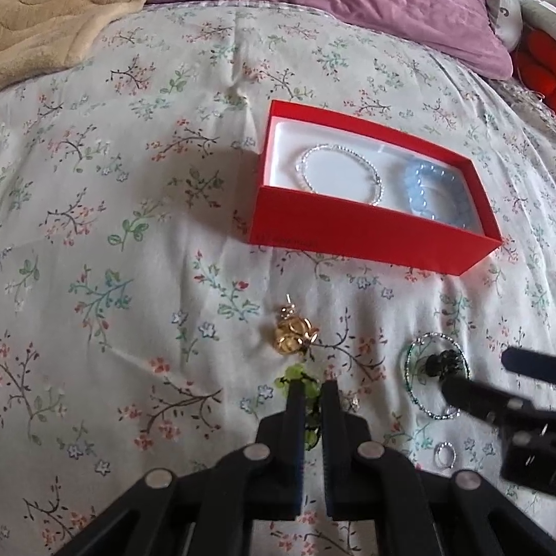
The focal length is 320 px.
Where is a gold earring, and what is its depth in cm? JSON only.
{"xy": [297, 334], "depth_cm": 18.7}
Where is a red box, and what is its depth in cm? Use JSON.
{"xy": [288, 218], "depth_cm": 18.2}
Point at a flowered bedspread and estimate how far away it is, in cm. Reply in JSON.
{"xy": [94, 302], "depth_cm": 15.8}
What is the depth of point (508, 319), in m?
0.239
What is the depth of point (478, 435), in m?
0.195
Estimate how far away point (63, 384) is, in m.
0.137
